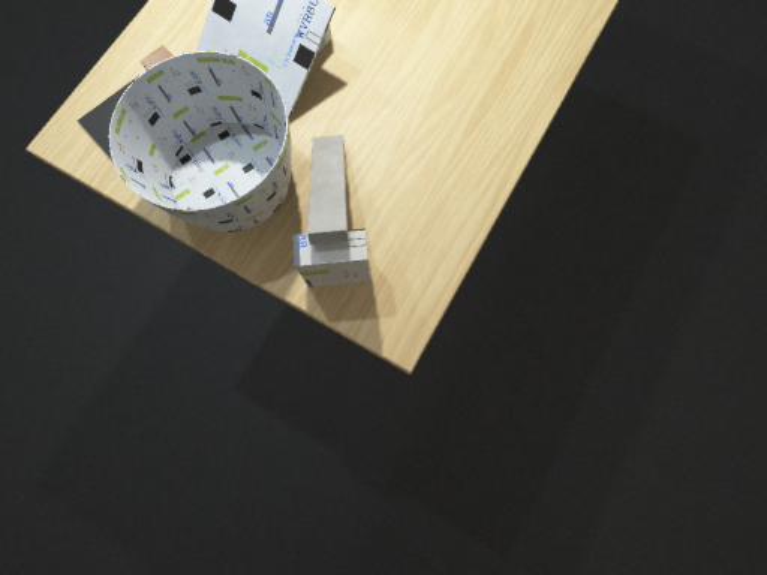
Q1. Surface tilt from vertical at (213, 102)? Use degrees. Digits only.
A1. 11

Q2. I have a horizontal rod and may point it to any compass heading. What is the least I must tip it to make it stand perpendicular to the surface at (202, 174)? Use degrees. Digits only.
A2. 90

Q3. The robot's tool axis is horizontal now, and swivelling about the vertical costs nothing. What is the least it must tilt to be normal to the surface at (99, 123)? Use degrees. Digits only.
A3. 90

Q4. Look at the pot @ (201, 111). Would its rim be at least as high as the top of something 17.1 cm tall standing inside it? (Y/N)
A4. N

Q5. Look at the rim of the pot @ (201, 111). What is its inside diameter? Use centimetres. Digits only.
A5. 19.8

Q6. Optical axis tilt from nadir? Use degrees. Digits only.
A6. 13

